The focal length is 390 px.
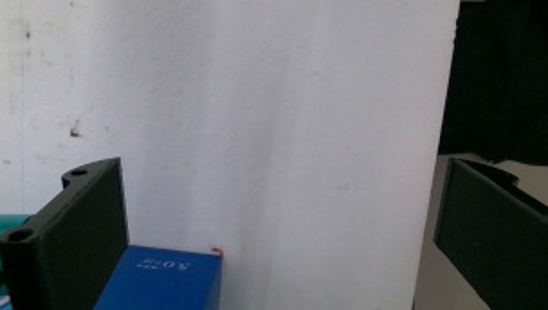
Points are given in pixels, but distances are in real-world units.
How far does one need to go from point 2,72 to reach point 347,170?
253 millimetres

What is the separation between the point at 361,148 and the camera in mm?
273

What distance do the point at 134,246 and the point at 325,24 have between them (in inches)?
8.05

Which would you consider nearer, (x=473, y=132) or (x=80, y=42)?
(x=80, y=42)

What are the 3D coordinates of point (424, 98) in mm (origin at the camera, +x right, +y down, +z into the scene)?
(100, -38, 270)

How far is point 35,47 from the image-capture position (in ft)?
0.87

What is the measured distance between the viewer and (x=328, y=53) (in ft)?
0.88

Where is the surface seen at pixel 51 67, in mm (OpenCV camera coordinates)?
(-157, -61, 266)

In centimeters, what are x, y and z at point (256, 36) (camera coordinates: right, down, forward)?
(-1.2, -7.9, 26.5)

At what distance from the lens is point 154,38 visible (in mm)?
265

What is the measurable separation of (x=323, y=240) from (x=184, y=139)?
12.1 cm

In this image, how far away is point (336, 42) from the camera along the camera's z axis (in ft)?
0.87

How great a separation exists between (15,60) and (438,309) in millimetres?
928

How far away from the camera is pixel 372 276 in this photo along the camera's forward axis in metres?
0.28

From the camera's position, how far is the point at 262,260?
280 mm

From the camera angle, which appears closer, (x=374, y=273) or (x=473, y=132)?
(x=374, y=273)

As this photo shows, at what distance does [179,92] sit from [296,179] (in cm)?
10.1

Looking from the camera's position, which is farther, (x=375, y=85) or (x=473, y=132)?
(x=473, y=132)

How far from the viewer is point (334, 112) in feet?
0.89

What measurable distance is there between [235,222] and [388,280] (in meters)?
0.12

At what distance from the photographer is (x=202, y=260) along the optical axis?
26.7cm
